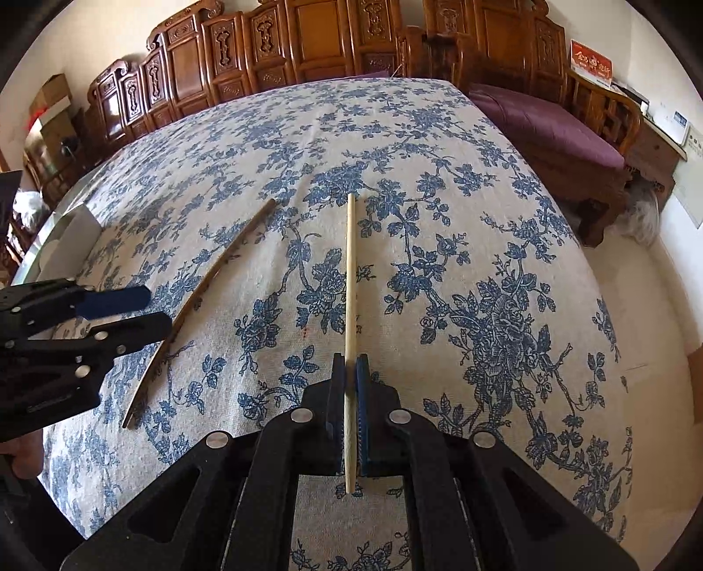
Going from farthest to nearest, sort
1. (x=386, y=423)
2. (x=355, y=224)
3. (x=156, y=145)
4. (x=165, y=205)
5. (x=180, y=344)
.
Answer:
(x=156, y=145) → (x=165, y=205) → (x=355, y=224) → (x=180, y=344) → (x=386, y=423)

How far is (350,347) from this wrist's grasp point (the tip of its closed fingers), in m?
0.012

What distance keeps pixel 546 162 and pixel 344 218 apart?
73.5 cm

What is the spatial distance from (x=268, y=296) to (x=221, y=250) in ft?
0.223

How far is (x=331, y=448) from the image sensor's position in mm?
70

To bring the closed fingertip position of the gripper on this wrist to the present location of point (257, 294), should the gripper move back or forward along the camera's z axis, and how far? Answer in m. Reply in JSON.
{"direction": "forward", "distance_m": 0.032}

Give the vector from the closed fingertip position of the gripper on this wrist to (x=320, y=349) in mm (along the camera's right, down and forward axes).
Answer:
(-16, -9, 9)

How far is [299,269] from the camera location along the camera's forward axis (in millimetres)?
168

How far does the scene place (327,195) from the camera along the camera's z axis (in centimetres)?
20.8

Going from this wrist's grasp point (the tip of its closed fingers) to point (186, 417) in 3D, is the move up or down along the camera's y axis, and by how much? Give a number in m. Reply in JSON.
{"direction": "down", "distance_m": 0.032}

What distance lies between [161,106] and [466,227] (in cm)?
170.8

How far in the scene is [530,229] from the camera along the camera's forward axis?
170 mm

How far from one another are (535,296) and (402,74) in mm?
981

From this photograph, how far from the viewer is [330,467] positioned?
0.065 metres

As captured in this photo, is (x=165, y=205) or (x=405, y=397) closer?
(x=405, y=397)

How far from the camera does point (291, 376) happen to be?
0.132m

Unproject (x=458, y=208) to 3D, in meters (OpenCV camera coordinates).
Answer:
(0.082, -0.066, 0.186)

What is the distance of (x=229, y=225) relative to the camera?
20.4 cm

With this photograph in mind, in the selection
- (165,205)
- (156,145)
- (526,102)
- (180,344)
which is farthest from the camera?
(526,102)

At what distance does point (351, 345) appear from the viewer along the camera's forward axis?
13.2 centimetres

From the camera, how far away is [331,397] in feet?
0.290

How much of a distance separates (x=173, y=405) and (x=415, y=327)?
0.147 m

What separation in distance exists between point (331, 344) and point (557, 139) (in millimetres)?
820

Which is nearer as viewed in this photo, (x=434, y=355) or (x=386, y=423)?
(x=386, y=423)

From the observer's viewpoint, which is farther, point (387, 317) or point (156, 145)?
point (156, 145)

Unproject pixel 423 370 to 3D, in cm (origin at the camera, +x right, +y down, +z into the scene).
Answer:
(3.6, 3.6, 12.6)

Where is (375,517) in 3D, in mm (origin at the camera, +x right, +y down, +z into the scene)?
(11, 98, 90)
